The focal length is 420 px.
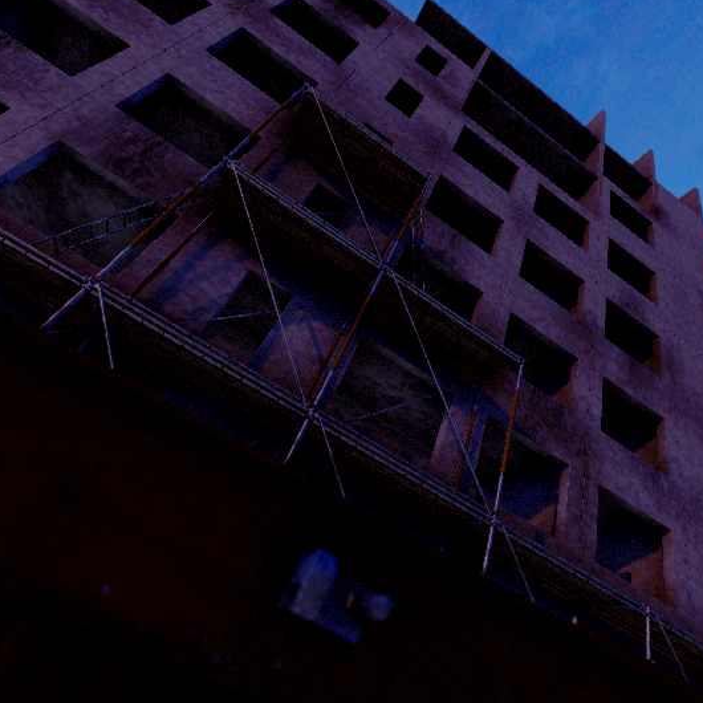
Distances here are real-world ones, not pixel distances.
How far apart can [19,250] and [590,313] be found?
16455mm

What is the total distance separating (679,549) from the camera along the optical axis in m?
12.1

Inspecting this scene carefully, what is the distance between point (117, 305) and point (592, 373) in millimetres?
13806

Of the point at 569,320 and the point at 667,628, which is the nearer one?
the point at 667,628

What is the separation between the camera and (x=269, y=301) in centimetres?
1194

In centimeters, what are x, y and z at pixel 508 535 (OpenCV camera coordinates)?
(294, 345, 779)

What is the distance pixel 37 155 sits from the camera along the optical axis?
364 inches

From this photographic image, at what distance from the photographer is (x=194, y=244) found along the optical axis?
9808 millimetres

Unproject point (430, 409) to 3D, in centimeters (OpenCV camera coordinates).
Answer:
(244, 180, 1302)

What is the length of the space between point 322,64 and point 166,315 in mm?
11627

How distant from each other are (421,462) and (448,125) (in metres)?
13.8

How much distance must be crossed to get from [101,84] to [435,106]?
472 inches

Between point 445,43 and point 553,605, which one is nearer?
point 553,605

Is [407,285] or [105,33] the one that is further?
[105,33]

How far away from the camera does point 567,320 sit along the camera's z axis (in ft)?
48.2

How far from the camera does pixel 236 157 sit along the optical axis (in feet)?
44.9

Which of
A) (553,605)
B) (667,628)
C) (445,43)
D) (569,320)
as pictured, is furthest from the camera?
(445,43)

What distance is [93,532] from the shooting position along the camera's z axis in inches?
10.2

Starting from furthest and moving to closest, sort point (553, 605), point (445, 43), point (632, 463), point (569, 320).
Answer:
point (445, 43), point (569, 320), point (632, 463), point (553, 605)

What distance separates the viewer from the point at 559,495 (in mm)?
11435

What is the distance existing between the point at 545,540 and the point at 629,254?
14689 millimetres

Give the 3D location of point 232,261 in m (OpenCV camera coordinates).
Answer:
(-2.77, -2.07, 10.03)

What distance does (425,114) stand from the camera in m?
16.7
